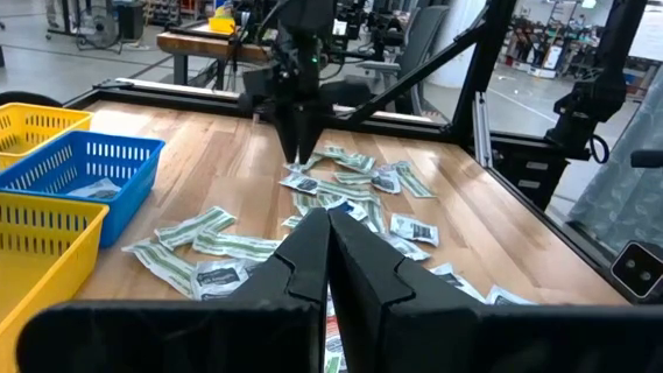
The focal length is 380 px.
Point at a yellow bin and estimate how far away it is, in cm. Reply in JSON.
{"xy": [8, 244], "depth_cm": 32.0}
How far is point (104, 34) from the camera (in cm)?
439.1
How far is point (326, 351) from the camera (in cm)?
27.2
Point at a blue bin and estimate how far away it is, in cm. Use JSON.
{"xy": [89, 156], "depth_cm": 45.1}
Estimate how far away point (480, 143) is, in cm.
69.7
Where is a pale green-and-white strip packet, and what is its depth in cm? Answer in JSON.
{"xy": [175, 237], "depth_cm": 37.7}
